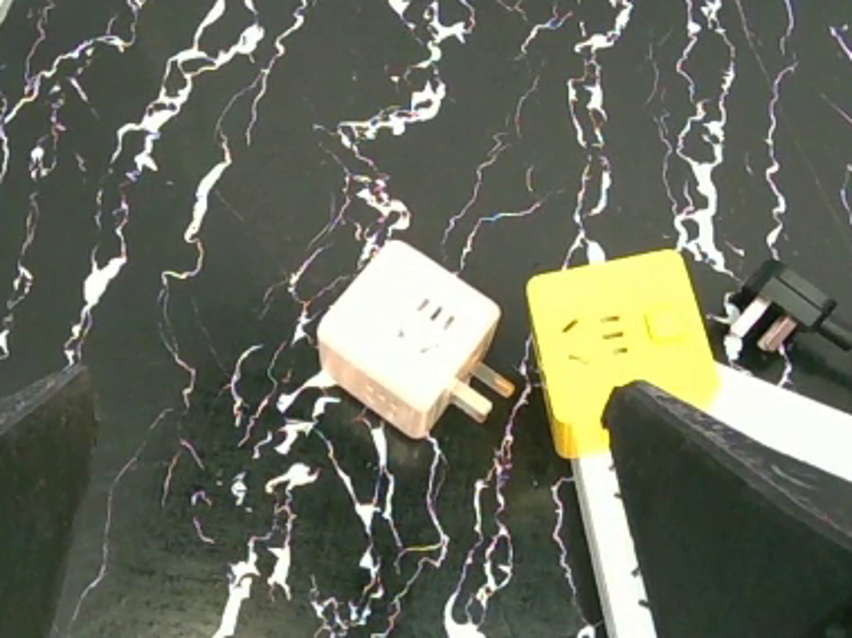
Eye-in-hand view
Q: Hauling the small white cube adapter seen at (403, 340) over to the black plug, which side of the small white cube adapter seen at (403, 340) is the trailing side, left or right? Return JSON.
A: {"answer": "left"}
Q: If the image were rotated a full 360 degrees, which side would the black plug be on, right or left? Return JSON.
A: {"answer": "right"}
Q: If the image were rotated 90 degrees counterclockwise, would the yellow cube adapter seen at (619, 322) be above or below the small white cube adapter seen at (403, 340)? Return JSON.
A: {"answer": "above"}
